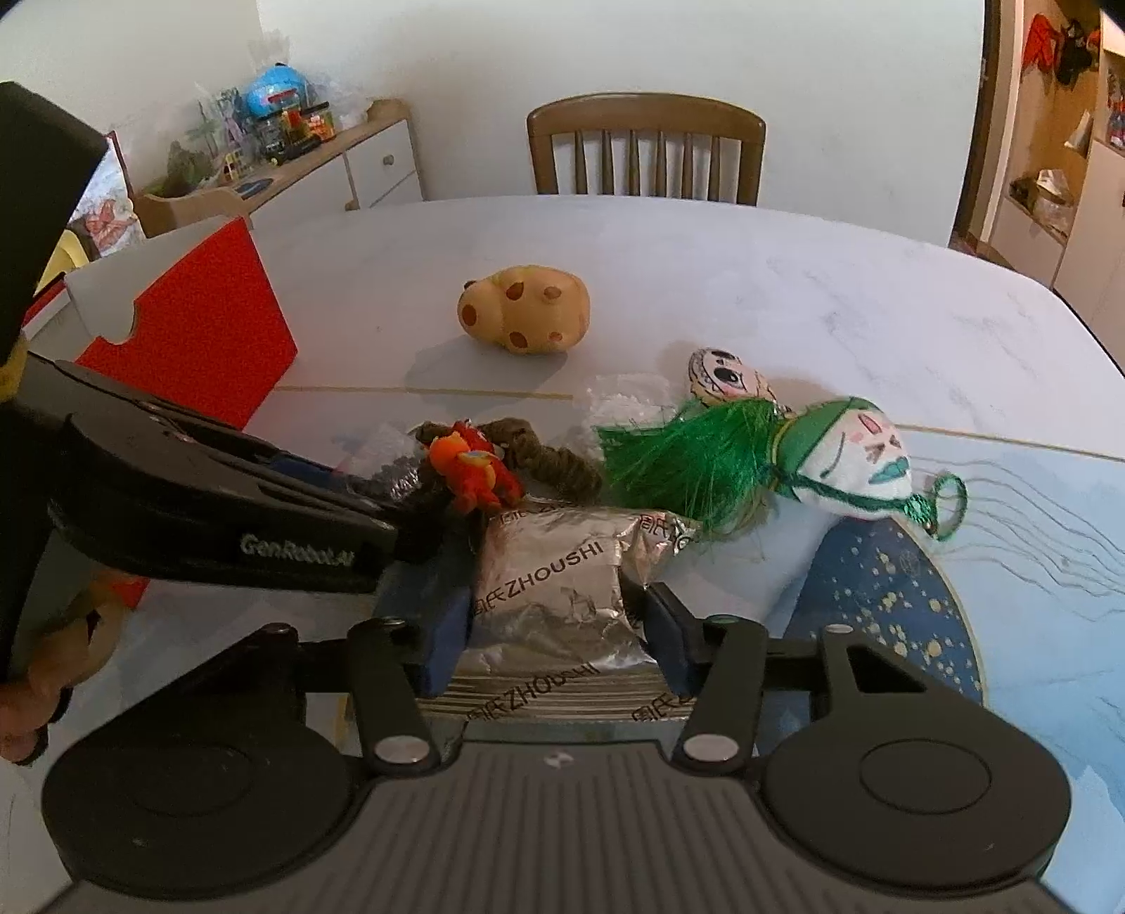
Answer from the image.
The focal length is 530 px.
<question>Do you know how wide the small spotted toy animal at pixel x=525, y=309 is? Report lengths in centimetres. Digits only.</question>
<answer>4.7</answer>
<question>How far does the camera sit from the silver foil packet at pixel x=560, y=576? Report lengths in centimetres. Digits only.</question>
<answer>13.6</answer>
